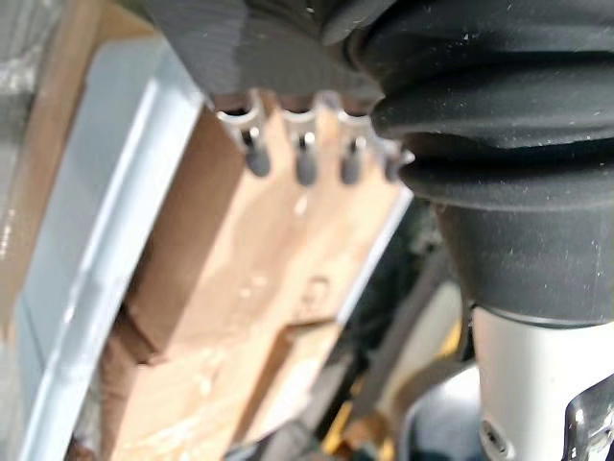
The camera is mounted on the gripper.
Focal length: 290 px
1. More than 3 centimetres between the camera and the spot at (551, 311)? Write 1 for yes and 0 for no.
1
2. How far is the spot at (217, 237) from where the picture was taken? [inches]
Approximately 9 inches
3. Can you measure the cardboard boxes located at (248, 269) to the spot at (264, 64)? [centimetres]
Approximately 21 centimetres
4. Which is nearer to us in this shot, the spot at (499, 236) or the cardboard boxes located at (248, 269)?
The spot at (499, 236)
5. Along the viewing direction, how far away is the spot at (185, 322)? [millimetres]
Approximately 248 millimetres
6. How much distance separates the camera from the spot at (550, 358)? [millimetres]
Approximately 67 millimetres
